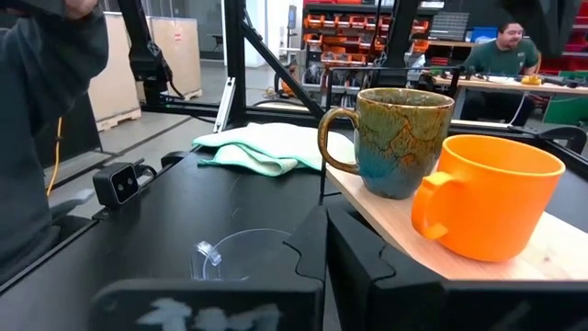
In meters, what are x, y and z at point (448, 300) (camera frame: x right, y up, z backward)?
(0.018, -0.016, -0.035)

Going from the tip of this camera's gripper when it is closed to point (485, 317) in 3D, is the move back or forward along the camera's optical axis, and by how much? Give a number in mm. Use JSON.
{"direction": "back", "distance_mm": 74}

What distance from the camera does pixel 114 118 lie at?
323.6 centimetres

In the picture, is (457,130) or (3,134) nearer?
(3,134)

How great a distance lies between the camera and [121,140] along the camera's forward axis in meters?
3.00

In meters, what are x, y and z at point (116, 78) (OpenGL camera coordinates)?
(-1.930, 0.959, -3.173)

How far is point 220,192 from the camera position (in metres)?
0.44

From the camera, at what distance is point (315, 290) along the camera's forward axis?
0.113 ft

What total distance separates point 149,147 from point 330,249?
123.12 inches

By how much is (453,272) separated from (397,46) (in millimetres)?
507

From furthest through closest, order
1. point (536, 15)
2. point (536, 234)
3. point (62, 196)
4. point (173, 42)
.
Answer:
point (173, 42) > point (62, 196) > point (536, 234) > point (536, 15)

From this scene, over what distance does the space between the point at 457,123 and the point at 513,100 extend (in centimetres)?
227.8

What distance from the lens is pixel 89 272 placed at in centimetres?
28.9

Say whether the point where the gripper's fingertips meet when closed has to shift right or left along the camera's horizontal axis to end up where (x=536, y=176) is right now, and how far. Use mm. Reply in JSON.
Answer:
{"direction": "right", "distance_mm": 163}

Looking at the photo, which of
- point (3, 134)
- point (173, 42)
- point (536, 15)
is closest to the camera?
point (536, 15)

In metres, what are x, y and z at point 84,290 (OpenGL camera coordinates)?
(-0.193, -0.113, -0.270)

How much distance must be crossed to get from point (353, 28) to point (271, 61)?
1.85m

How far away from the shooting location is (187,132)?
3289mm

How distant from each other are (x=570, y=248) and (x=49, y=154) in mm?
2938

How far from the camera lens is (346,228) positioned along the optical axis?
8.4cm

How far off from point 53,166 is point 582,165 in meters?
3.01

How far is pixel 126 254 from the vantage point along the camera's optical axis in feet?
1.03

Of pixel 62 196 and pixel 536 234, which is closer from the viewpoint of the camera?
pixel 536 234

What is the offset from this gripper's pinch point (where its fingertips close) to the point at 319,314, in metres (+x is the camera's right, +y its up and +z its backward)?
(-0.007, 0.000, 0.072)

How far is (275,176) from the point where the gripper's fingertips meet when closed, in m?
0.38

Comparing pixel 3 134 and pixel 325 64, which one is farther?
pixel 325 64

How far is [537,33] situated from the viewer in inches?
10.78
